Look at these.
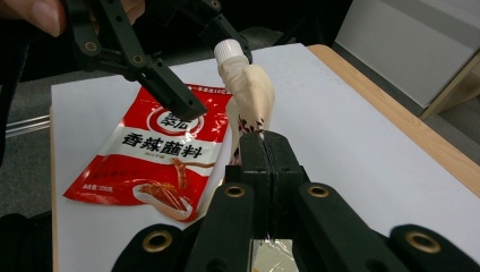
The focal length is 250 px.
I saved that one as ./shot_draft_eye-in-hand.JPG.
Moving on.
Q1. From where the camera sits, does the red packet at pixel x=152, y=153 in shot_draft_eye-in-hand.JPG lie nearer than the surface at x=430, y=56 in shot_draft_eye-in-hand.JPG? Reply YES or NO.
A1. YES.

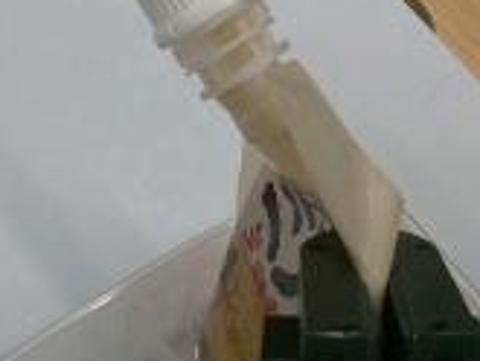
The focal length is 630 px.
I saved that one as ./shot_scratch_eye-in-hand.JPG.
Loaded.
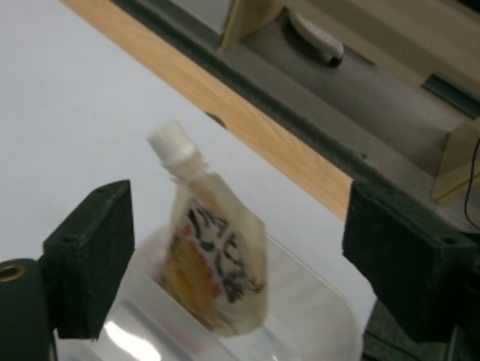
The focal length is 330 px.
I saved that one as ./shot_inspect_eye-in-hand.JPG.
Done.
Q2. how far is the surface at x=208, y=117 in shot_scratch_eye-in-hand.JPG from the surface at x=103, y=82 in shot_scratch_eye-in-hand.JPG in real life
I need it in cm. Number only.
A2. 4.6

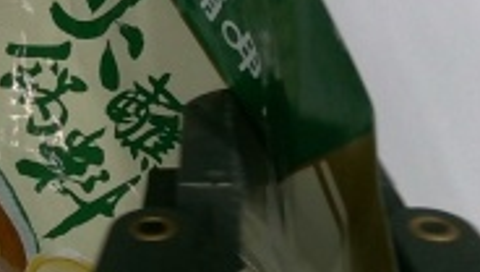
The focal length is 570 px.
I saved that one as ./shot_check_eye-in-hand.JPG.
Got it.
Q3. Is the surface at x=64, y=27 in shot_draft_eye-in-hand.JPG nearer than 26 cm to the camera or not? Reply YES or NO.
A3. YES.

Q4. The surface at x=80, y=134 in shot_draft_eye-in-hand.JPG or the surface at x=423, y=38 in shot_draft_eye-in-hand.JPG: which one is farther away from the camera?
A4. surface at x=423, y=38 in shot_draft_eye-in-hand.JPG

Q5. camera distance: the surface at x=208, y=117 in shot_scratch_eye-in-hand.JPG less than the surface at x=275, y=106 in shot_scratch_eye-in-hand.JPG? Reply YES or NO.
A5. NO.

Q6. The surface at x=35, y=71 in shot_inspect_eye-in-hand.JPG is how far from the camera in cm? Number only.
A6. 34.1

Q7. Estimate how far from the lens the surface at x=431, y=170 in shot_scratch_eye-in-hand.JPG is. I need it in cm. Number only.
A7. 28.0

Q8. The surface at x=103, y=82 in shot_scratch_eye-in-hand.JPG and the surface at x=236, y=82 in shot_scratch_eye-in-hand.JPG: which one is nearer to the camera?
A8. surface at x=236, y=82 in shot_scratch_eye-in-hand.JPG

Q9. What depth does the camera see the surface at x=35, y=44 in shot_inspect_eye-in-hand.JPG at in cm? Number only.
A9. 36.3

